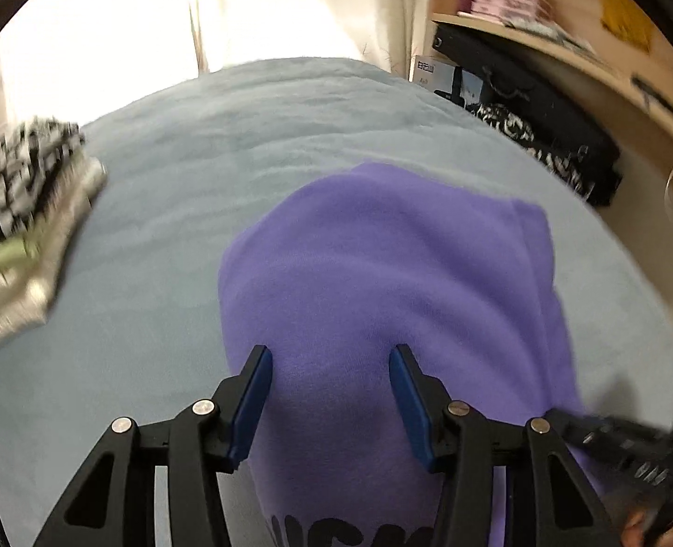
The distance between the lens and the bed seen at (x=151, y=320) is 20 cm.
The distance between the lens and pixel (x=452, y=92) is 84 cm.
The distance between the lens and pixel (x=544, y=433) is 6 cm.
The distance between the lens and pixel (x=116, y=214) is 28 cm.
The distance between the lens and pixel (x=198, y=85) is 62 cm.
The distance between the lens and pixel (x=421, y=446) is 7 cm.
